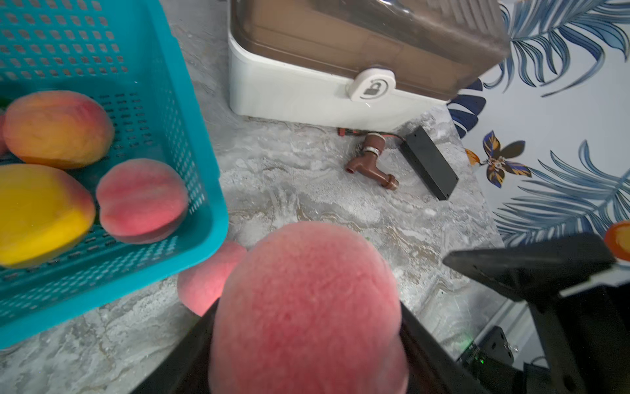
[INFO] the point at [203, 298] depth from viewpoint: 212 millimeters
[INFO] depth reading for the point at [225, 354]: 65 millimeters
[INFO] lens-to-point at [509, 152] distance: 536 millimeters
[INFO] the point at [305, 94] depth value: 281 millimeters
